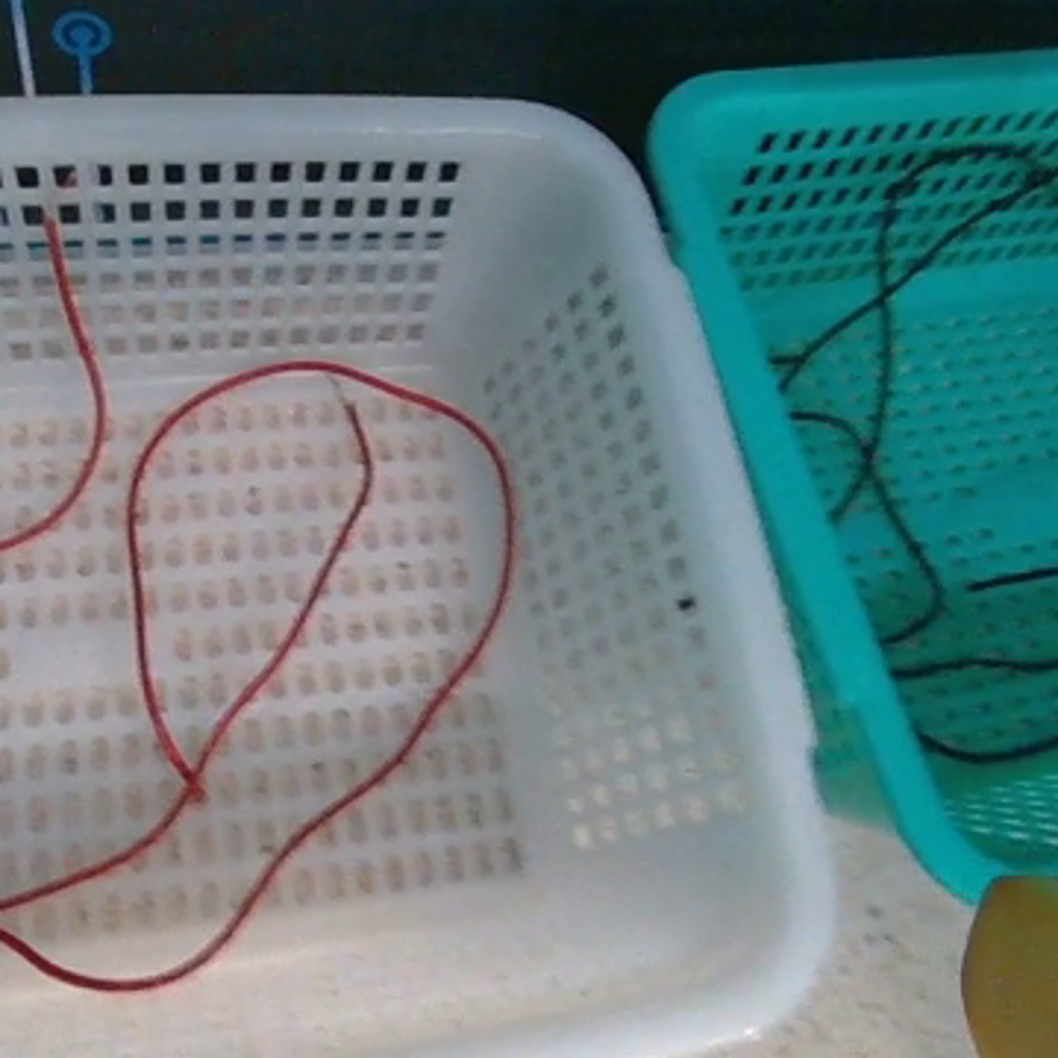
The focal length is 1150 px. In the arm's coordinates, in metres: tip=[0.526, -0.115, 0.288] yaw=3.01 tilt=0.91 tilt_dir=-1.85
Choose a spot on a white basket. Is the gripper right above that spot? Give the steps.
White basket: pixel (615, 548)
Going straight down, the gripper lands at: (218, 1002)
Error right in the picture ≈ 0.104 m
Error up in the picture ≈ 0.124 m
Picture right, in the arm's axes = (cos(yaw), sin(yaw)) = (cos(3.01), sin(3.01)) = (-0.991, 0.131)
Picture up, in the arm's axes = (-sin(yaw), cos(yaw)) = (-0.131, -0.991)
Move = error right * picture right + error up * picture up = 0.104 * (-0.991, 0.131) + 0.124 * (-0.131, -0.991) = (-0.119, -0.109) m
New position = tip + move = (0.526, -0.115) + (-0.119, -0.109) = (0.407, -0.224) m
Distance to move = sqrt((-0.119)^2 + (-0.109)^2) = 0.161 m
Lined up (within 0.02 m)? 0.161 >= 0.02, so no
